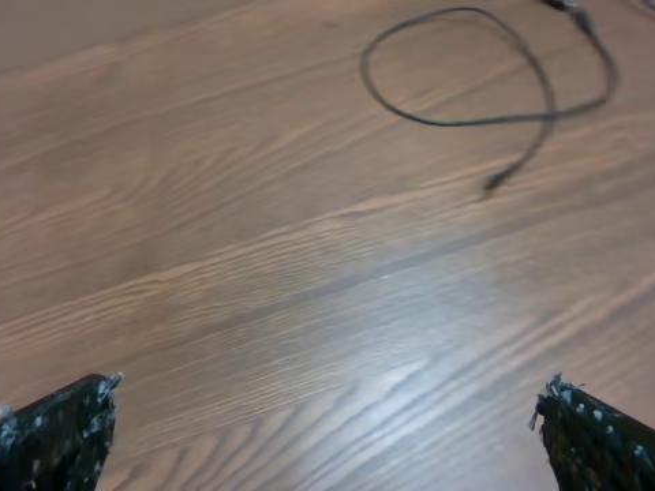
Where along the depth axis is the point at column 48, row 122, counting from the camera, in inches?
21.2 inches.
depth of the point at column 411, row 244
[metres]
It's roughly 0.418 metres from the lens.
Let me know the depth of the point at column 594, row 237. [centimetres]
Approximately 40.4 centimetres.
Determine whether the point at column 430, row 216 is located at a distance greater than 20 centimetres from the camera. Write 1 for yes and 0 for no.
1
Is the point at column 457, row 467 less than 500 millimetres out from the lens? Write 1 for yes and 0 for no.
1
